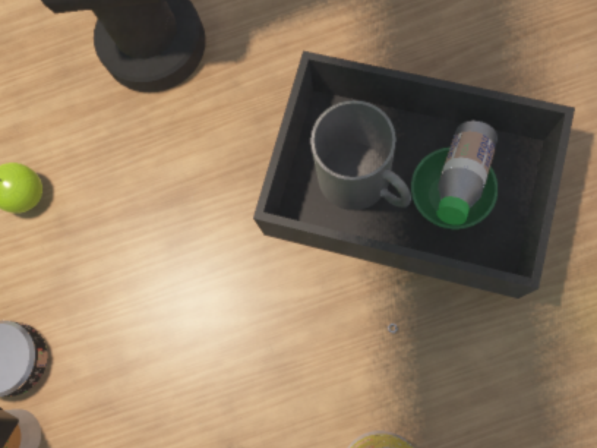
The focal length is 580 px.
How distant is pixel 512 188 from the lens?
665 millimetres

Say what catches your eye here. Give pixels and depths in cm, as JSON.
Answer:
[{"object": "mug", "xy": [356, 152], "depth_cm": 69.1}, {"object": "bottle", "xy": [466, 170], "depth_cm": 57.8}, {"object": "can", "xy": [3, 359], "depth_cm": 64.0}]

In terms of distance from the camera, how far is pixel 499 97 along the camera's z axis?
0.619 m

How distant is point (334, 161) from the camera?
0.691 m

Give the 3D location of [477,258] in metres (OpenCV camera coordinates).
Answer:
(0.205, 0.039, 0.648)

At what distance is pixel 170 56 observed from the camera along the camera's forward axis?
0.717 meters

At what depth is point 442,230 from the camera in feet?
2.166

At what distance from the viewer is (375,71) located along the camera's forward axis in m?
0.641

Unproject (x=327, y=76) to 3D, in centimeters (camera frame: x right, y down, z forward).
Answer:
(3.4, -17.0, 67.9)

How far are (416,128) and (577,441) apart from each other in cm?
39.4

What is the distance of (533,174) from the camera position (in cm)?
66.7

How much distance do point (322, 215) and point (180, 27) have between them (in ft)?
0.958

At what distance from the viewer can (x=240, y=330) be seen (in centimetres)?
65.7
